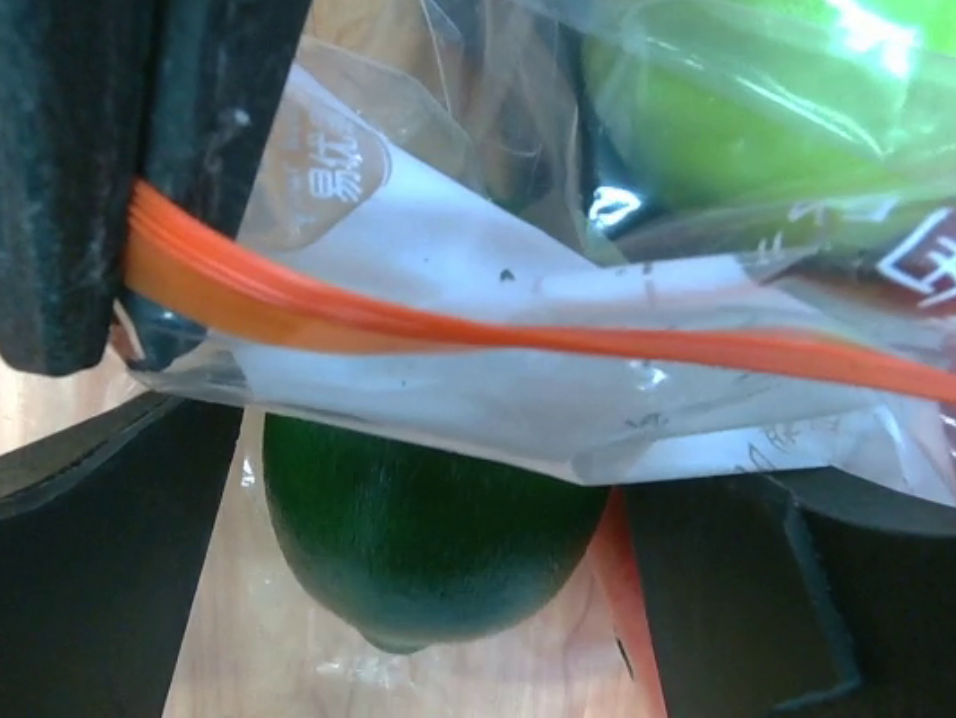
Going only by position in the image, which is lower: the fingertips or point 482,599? Point 482,599
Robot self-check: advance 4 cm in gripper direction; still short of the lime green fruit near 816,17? Nope
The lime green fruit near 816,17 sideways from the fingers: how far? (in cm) 6.4 cm to the right
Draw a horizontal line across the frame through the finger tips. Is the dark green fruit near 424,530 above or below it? Below
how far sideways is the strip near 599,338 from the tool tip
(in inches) 0.8 in to the right
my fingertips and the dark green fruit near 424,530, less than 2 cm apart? Nope
